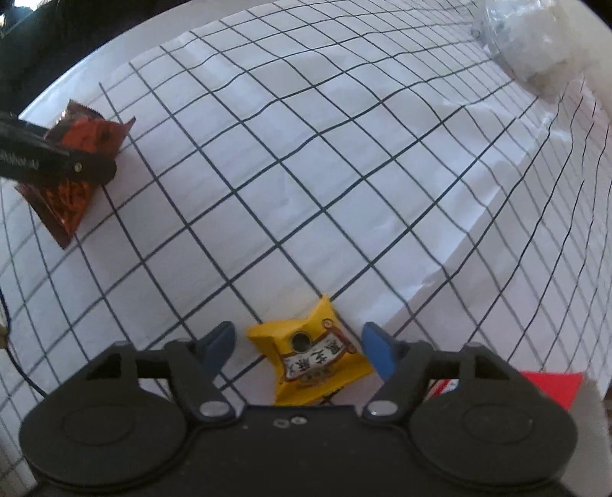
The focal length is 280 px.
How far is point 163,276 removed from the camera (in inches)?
6.57

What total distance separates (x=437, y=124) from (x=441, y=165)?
4.8 cm

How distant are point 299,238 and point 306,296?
37 mm

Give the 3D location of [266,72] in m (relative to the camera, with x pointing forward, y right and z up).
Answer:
(0.213, -0.030, 0.168)

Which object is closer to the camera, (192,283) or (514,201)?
(192,283)

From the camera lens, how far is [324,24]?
24.5cm

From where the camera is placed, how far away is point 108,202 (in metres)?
0.173

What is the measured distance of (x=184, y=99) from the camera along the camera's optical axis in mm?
199

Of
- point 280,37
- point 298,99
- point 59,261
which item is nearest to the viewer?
point 59,261

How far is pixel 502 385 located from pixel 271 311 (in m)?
0.135

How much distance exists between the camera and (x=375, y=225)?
189 millimetres

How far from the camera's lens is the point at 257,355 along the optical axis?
0.163 meters

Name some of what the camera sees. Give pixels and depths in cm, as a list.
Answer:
- red packet (82, 141): 14.0 cm
- small yellow snack packet (310, 353): 14.4 cm

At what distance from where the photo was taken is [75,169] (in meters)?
0.139

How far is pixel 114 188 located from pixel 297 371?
18.1 cm

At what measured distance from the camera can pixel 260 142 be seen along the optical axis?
0.195 m

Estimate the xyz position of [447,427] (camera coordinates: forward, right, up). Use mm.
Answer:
(46, 31, -35)
